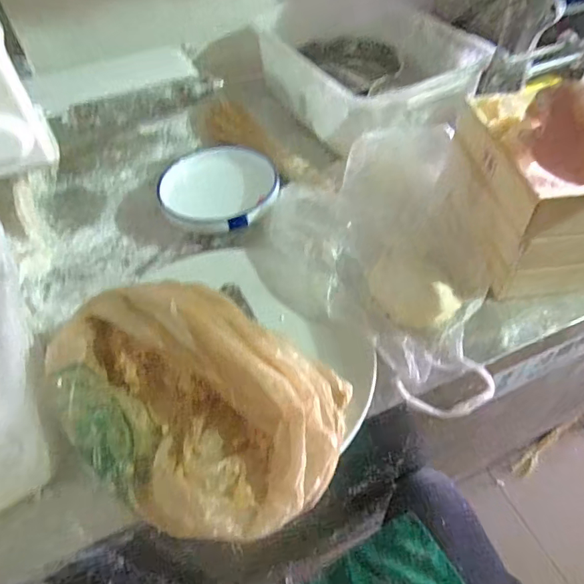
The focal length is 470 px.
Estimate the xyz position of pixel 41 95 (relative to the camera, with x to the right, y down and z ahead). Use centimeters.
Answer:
(-34.6, -27.1, 64.5)

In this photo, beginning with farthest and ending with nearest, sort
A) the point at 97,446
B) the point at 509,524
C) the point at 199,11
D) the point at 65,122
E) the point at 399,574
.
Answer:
the point at 509,524 → the point at 199,11 → the point at 65,122 → the point at 399,574 → the point at 97,446

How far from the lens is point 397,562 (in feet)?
1.929

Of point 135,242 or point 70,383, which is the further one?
point 135,242

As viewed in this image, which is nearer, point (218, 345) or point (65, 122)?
point (218, 345)

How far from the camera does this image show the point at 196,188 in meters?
0.628

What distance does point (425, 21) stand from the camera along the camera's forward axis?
74.6cm

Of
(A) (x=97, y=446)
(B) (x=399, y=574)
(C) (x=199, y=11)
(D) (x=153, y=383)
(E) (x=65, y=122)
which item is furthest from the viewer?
(C) (x=199, y=11)

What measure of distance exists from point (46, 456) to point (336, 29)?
914mm

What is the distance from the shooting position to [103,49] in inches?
34.14

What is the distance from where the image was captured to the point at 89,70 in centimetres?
72.5

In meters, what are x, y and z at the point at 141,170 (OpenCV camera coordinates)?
(-0.234, -0.188, 0.724)

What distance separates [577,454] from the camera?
1235 mm

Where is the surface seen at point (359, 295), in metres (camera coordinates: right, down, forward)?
(0.073, 0.003, 0.503)

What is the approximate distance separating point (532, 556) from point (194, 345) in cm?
108.5

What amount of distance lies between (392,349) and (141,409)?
0.812 ft

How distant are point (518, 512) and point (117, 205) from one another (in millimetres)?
1137

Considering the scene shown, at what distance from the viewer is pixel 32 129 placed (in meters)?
0.546

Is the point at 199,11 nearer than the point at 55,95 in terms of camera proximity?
No

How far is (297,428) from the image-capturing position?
1.195 feet

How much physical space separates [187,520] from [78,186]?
21.76 inches

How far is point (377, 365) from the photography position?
1.489 feet

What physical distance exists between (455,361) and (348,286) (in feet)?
0.434
